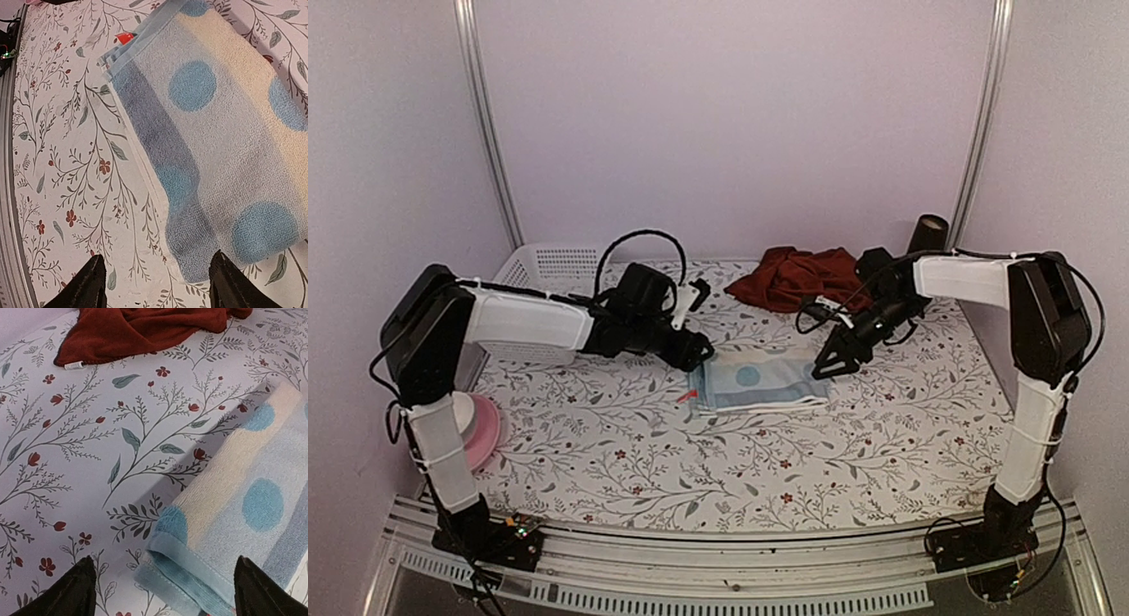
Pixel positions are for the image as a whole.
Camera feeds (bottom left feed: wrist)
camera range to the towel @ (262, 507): 16 cm.
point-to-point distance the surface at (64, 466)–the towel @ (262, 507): 18 cm.
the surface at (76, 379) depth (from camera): 24 cm.
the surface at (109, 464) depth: 20 cm.
